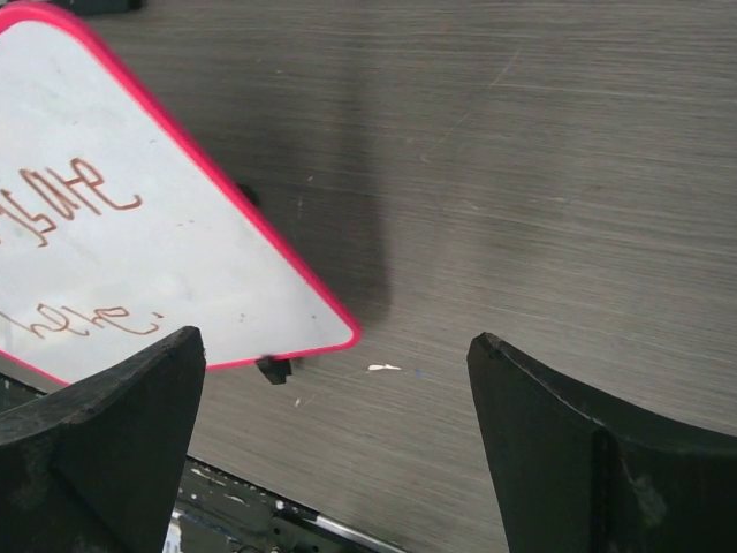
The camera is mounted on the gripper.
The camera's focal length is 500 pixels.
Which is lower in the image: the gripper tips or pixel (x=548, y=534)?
pixel (x=548, y=534)

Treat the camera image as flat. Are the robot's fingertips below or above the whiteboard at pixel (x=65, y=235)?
below

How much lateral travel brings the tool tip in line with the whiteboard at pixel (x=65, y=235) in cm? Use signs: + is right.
-16.8

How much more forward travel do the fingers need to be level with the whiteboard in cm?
13.6

